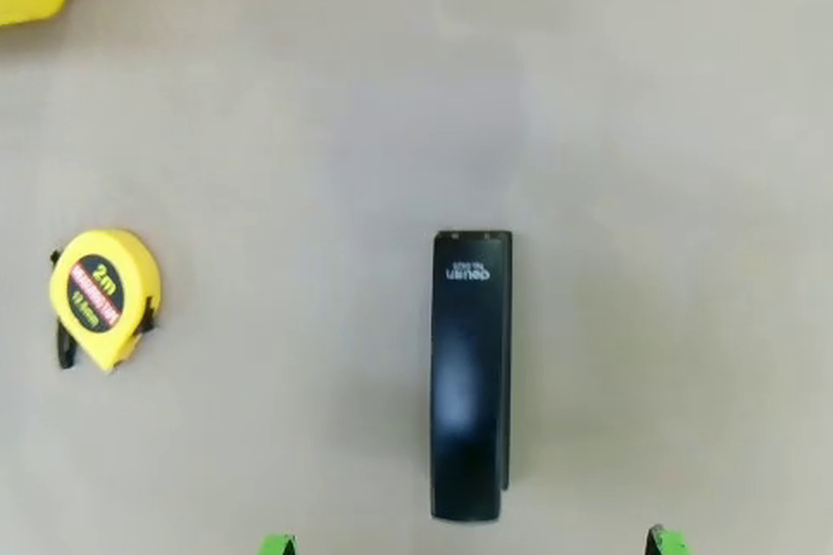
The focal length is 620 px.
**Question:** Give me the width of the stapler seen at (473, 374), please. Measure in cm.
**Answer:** 3.0cm

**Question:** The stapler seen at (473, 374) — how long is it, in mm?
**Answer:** 114mm

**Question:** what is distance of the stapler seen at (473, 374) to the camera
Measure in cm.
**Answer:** 23.8cm

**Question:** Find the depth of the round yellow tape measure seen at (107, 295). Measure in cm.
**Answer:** 26.9cm

